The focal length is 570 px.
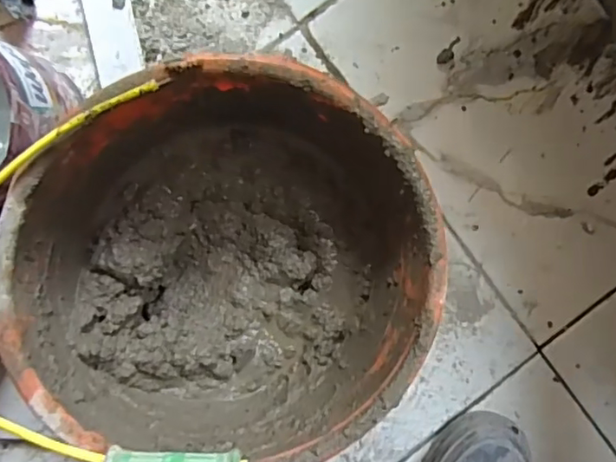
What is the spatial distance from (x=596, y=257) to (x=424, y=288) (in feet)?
0.955

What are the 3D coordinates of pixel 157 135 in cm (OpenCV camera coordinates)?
(-11.7, -7.5, 43.4)

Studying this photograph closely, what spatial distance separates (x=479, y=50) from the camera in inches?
22.09

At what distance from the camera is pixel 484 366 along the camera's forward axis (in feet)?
1.917

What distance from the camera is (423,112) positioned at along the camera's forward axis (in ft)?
1.853

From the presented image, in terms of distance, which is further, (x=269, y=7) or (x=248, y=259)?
(x=269, y=7)

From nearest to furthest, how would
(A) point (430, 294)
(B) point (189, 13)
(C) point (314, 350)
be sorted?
(A) point (430, 294) → (C) point (314, 350) → (B) point (189, 13)

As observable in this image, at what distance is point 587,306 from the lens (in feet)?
1.917

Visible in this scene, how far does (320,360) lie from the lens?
45.6 centimetres

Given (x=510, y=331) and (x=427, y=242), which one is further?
(x=510, y=331)

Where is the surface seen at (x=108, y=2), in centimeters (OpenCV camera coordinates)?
(-19.3, -22.3, 52.5)

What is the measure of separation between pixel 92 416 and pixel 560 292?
441mm

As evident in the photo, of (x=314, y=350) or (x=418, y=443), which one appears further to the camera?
(x=418, y=443)

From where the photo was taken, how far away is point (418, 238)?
386mm

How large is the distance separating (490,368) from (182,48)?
437 millimetres

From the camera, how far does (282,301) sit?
0.466 metres

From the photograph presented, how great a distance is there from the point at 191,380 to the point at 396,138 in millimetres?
238

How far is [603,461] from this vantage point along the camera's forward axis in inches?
23.59

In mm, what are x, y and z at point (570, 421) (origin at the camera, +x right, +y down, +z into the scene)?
(259, 183, 596)

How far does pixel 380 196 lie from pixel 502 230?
0.597 feet

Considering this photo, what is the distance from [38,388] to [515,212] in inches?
17.36

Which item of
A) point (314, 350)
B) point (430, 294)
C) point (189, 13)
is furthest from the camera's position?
point (189, 13)

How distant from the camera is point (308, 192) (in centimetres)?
45.5
